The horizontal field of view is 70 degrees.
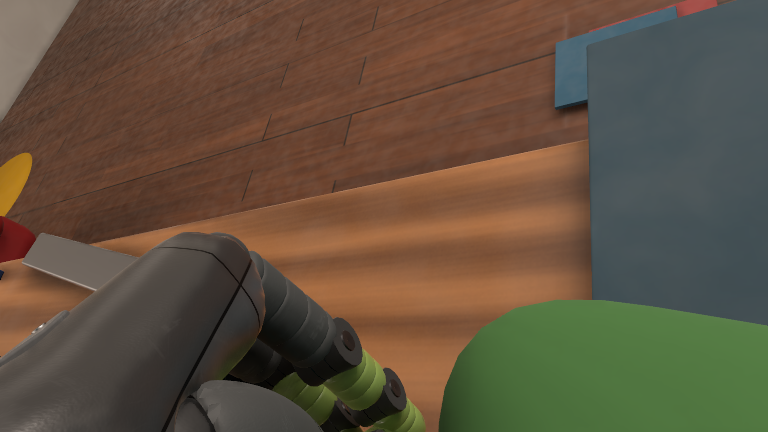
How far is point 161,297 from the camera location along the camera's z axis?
104 mm

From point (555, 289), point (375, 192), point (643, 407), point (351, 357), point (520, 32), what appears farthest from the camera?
point (520, 32)

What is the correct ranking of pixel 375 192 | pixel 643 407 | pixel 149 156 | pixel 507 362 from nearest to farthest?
pixel 643 407, pixel 507 362, pixel 375 192, pixel 149 156

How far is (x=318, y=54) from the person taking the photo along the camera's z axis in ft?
6.931

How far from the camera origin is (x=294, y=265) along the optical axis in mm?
384

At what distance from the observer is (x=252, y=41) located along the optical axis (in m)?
2.495

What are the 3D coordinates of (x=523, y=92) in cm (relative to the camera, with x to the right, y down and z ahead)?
(36.3, -32.2, 143.6)

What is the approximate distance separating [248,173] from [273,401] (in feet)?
6.295

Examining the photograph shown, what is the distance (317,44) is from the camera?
2.156 m

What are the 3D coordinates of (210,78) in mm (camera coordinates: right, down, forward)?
(-800, -634, 2539)

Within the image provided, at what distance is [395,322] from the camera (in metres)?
0.313

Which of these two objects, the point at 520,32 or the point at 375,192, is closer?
the point at 375,192

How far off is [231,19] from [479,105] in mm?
1761

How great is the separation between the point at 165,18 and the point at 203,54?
2.747 feet

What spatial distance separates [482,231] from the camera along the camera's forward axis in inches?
12.30

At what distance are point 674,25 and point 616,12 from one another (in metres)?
1.274

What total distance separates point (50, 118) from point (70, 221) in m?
1.378

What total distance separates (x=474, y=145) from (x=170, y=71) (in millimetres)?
2031

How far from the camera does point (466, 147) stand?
56.97 inches

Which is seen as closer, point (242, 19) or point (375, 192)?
point (375, 192)

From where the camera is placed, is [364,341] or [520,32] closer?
[364,341]

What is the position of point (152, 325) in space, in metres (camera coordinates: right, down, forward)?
(-0.040, 0.019, 0.096)

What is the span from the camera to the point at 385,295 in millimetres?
327
